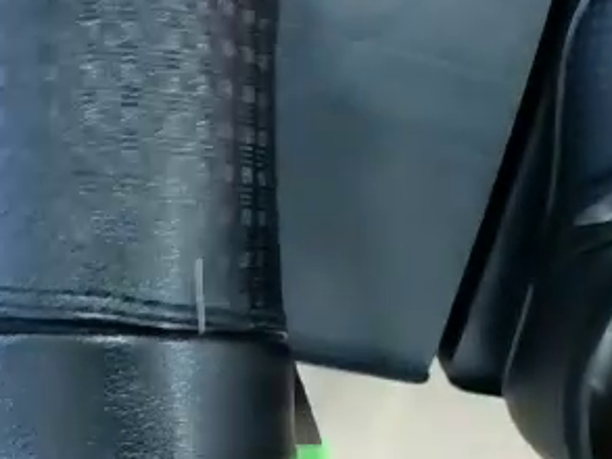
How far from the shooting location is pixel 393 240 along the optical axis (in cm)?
32.2

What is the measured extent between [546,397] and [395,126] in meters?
0.121

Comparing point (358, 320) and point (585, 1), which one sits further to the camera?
point (358, 320)

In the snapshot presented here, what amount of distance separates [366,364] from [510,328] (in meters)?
0.067

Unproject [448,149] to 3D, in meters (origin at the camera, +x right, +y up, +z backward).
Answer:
(0.058, 0.033, -0.305)

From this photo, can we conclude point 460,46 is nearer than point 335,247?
Yes

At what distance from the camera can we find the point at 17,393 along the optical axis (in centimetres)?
8.3

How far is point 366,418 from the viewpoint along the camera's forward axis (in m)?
0.412

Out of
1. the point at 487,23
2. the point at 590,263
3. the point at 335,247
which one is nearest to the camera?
the point at 590,263

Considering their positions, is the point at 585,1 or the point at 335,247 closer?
the point at 585,1

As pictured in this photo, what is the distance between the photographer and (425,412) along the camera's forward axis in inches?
16.34

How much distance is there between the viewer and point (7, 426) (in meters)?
0.083

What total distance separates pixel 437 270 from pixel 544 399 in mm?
78

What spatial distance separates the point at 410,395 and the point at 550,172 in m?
0.173

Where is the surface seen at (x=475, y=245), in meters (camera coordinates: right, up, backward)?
(0.074, -0.006, -0.328)

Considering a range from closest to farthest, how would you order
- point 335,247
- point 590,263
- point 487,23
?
point 590,263 < point 487,23 < point 335,247

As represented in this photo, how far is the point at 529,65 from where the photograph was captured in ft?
0.952

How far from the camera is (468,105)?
298mm

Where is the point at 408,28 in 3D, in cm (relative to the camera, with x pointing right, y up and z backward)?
(4.0, 7.8, -28.6)

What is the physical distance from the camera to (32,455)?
8.3cm

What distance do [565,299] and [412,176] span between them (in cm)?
8.2

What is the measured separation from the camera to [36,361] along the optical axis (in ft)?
0.273

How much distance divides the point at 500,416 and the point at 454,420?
0.028 m
